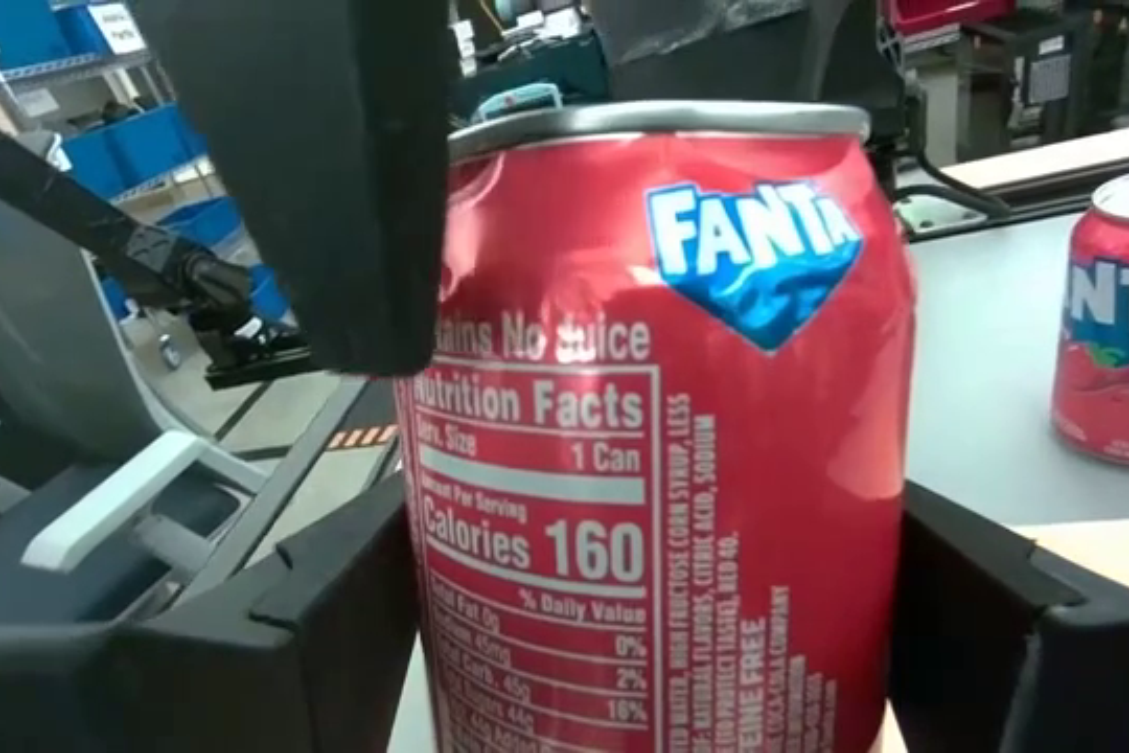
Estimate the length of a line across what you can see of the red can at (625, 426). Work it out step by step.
Real size ≈ 5.5 cm
Edge pixels: (400, 426), (906, 426)
Size in pixels = 906 - 400 = 506 px
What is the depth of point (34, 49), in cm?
281.6
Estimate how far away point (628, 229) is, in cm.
6.1
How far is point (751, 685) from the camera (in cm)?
6.8
